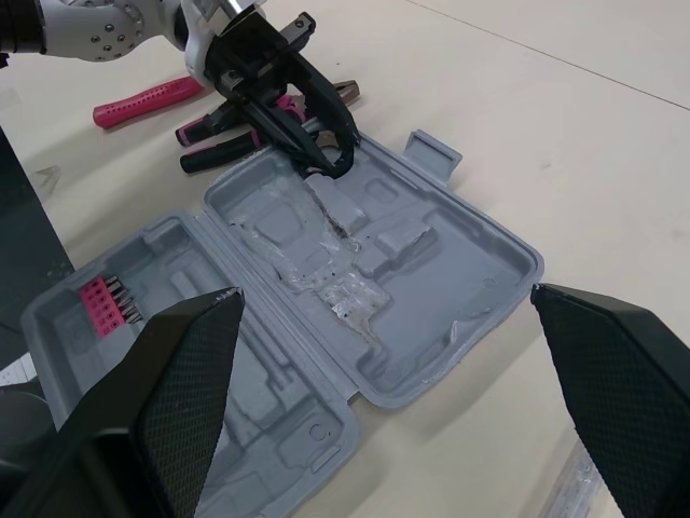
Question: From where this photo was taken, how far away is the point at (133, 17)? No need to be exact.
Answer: 29 centimetres.

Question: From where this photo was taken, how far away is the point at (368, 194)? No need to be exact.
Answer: 28 centimetres.

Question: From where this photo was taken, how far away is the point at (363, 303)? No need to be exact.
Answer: 24 centimetres.

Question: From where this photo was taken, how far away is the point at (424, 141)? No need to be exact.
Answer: 27 centimetres.

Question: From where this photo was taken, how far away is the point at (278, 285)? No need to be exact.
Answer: 25 centimetres.

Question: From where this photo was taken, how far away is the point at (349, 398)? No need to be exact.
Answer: 20 centimetres.

